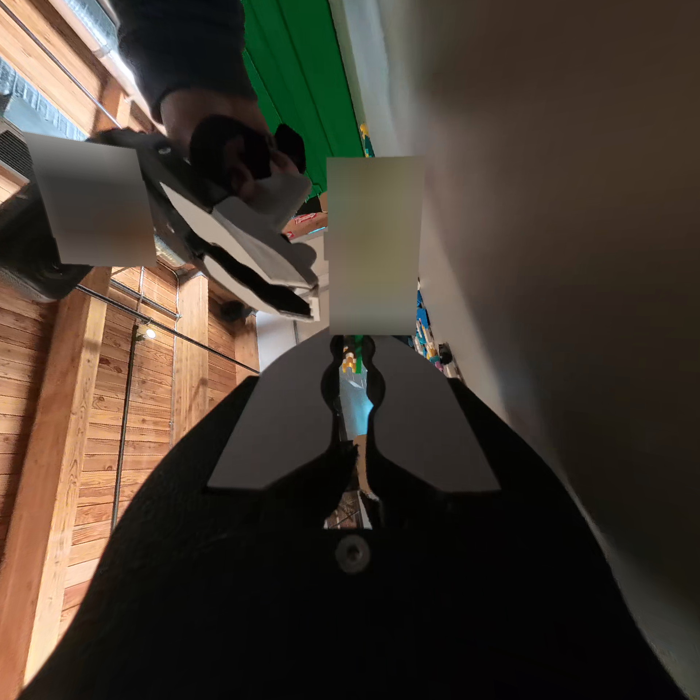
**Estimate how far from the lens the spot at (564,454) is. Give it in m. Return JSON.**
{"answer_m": 0.062}

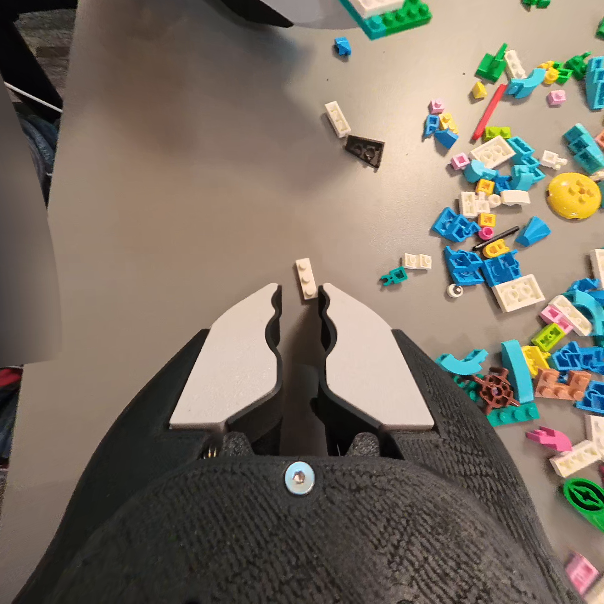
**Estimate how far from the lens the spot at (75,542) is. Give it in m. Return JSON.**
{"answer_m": 0.044}

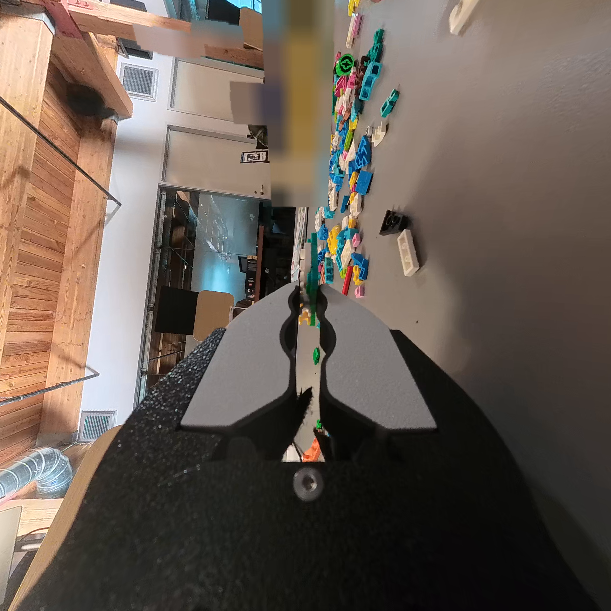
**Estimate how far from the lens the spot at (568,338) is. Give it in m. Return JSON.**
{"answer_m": 0.064}

